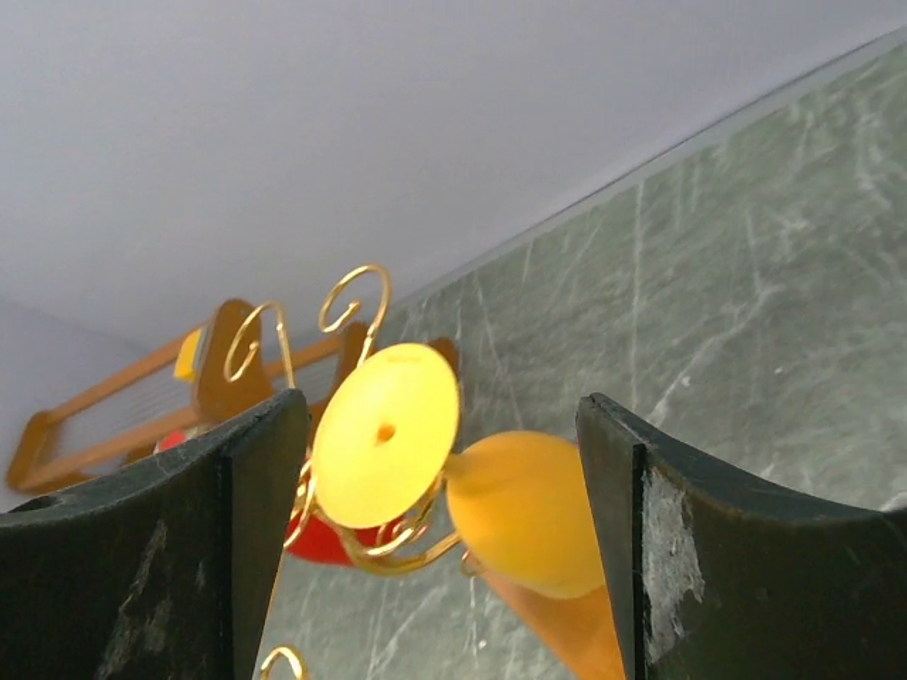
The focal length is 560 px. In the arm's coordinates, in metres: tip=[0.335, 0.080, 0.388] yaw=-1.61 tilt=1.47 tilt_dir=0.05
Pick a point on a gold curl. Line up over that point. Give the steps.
Gold curl: at (231, 376)
Going straight down, the gripper lands at: (794, 575)
Gap right in the picture ~ -0.317 m
Gap up in the picture ~ 0.148 m
Picture right, in the arm's axes = (cos(yaw), sin(yaw)) = (cos(-1.61), sin(-1.61)) = (-0.039, -0.999)
Picture up, in the arm's axes = (-sin(yaw), cos(yaw)) = (0.999, -0.039)
Move = gap right * picture right + gap up * picture up = -0.317 * (-0.039, -0.999) + 0.148 * (0.999, -0.039) = (0.160, 0.311) m
Goal = tip + move = (0.335, 0.080) + (0.160, 0.311) = (0.495, 0.391) m
Length of the move = sqrt(0.160**2 + 0.311**2) = 0.350 m
Already lined up (within 0.02 m)? 0.350 >= 0.02, so no
